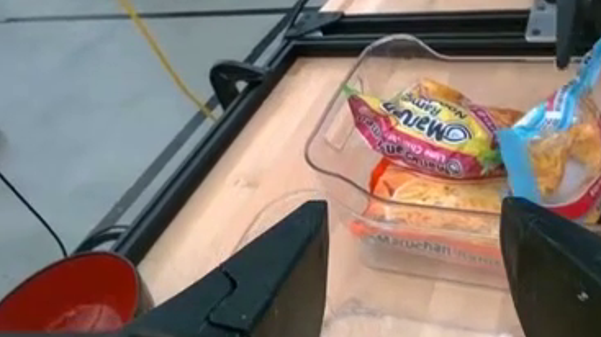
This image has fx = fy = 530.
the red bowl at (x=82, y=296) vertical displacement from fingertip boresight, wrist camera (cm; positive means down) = +18.8
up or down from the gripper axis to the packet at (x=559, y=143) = down
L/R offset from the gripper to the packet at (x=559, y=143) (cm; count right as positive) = +10.6
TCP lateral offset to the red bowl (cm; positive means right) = -20.8
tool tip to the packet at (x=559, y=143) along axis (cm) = 19.4
